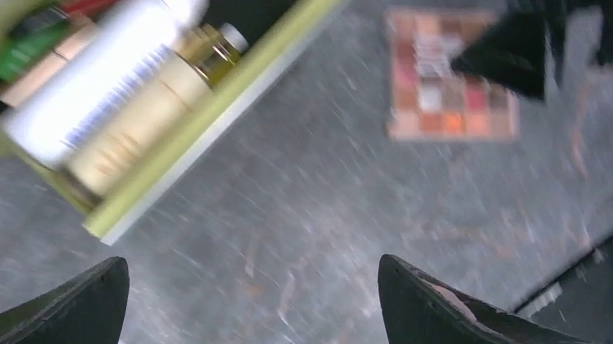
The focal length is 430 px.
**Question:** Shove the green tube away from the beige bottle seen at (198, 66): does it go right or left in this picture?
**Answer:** left

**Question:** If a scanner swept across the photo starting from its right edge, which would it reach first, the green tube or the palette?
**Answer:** the palette

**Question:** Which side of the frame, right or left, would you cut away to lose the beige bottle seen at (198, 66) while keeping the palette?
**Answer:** left

